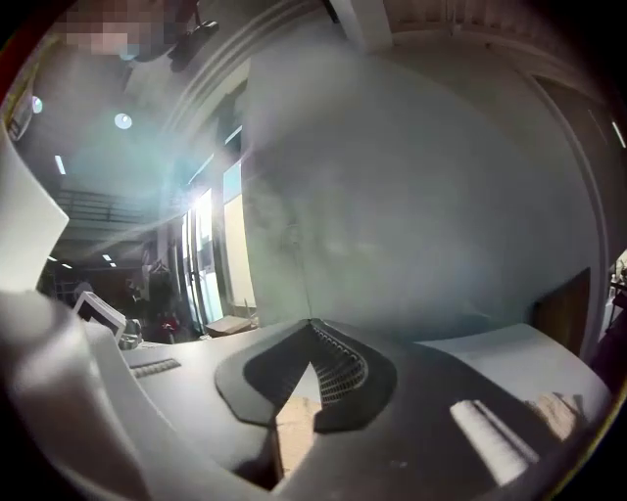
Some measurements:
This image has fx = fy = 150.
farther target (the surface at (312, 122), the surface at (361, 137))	The surface at (312, 122).
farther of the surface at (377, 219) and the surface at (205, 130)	The surface at (205, 130).
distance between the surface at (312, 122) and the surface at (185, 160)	3331 millimetres.
